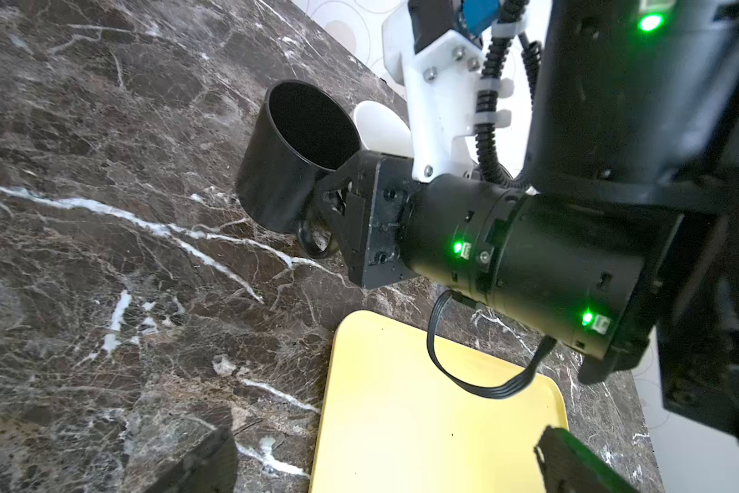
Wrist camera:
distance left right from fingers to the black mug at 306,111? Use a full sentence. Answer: For the fingers to line up with the black mug at 306,111, the hand should shift 2.7in to the left.
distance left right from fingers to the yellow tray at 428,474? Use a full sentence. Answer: For the fingers to line up with the yellow tray at 428,474, the hand should shift 1.5in to the right.
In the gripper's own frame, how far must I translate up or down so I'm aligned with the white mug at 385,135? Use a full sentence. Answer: The gripper's vertical error to the white mug at 385,135, expressed in its own frame, is 2.5in up.
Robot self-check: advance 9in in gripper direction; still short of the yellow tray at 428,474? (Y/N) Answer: N
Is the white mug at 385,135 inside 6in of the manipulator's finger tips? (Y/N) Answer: N
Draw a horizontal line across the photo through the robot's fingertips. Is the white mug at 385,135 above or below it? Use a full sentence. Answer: The white mug at 385,135 appears above the robot's fingertips in the photo.
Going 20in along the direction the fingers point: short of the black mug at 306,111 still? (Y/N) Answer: N
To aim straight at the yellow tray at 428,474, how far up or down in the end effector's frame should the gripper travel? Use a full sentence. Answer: Viewed through the wrist-mounted camera, the yellow tray at 428,474 is displaced vertically from the gripper's boresight by 8.1in down.
